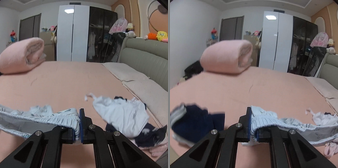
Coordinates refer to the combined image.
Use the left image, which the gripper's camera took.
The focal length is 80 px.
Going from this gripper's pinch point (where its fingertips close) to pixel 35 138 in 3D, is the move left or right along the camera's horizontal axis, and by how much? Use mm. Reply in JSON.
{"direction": "left", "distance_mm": 37}

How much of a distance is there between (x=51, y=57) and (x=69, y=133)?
2.222 meters

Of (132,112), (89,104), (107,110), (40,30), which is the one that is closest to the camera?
(132,112)

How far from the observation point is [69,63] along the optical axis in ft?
3.705

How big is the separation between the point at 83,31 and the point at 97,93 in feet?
6.014

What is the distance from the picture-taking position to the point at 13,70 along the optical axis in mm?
639

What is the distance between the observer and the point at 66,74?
0.725 metres

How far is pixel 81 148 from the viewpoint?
188mm

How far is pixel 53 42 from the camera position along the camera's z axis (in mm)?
1749

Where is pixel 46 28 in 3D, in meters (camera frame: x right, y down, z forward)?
(-1.043, -1.644, 1.704)

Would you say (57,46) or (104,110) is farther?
(57,46)

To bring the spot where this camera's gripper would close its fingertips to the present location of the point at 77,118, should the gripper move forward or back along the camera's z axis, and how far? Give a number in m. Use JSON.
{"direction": "back", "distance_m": 0.033}

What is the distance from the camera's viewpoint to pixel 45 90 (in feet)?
1.520

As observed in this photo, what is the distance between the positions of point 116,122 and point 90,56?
2.004m

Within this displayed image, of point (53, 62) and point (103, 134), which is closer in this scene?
point (103, 134)

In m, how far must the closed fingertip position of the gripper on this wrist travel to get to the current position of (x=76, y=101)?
0.285

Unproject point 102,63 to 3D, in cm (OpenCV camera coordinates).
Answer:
(31.8, -34.9, 127.8)

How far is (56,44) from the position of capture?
178.2cm

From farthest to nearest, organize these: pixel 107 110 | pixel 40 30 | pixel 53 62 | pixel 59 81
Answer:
pixel 40 30 > pixel 53 62 > pixel 59 81 > pixel 107 110

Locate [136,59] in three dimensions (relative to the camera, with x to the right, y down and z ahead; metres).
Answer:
(0.766, -0.370, 0.936)

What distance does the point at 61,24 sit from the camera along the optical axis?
59.89 inches

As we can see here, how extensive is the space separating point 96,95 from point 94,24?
2033 mm

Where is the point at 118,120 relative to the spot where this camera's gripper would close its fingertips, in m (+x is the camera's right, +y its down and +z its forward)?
(0.142, 0.091, 0.136)

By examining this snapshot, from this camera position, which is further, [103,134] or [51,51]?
[51,51]

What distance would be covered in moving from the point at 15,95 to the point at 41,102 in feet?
0.732

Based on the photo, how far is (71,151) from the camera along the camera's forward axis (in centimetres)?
17.3

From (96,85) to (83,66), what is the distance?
1.686 feet
